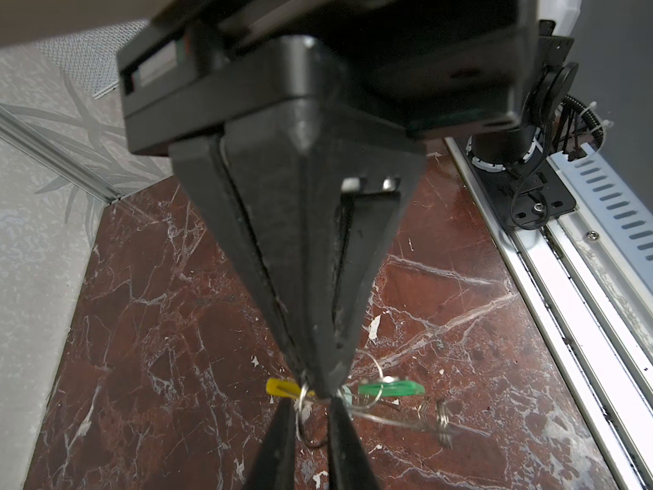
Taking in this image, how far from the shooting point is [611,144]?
0.343 metres

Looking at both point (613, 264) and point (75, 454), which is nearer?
point (613, 264)

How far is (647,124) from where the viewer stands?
13.37 inches

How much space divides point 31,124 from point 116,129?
0.151m

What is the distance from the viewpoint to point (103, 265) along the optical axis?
1.862 feet

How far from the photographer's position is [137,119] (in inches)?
3.13

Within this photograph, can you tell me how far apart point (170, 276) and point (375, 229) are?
48.9cm

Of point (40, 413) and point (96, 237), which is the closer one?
point (40, 413)

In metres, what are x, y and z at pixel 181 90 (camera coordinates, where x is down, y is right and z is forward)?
(-0.033, -0.034, 0.066)

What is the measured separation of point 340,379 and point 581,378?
285mm

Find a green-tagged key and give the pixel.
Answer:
[392,388]

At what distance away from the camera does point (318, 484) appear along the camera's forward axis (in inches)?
11.52

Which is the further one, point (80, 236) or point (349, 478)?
point (80, 236)

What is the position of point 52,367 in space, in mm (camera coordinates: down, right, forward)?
(205, -492, 497)

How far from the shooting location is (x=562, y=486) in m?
0.241

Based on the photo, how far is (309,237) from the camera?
0.062m

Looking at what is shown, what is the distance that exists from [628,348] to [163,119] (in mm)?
373

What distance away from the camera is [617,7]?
41.7 centimetres
